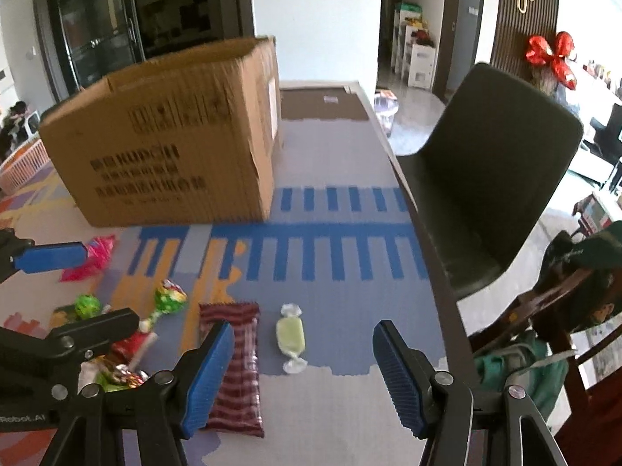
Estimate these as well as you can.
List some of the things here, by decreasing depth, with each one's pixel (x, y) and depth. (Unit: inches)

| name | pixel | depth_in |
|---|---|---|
| white storage shelf | [420, 64] | 98.6 |
| white storage shelf | [410, 31] | 94.7 |
| black chair | [496, 155] | 17.6 |
| green wrapped candy | [169, 298] | 7.1 |
| yellow wrapped candy | [289, 330] | 6.9 |
| brown cardboard box | [188, 136] | 6.8 |
| dark red striped packet | [236, 408] | 5.7 |

